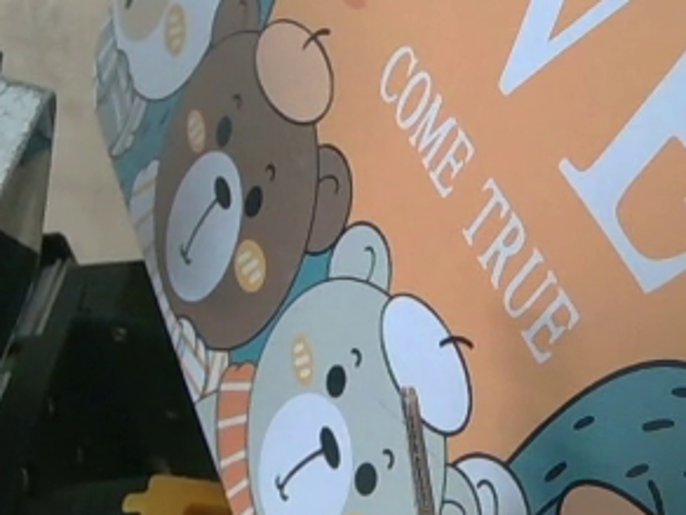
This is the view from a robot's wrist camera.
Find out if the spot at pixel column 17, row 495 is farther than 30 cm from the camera no
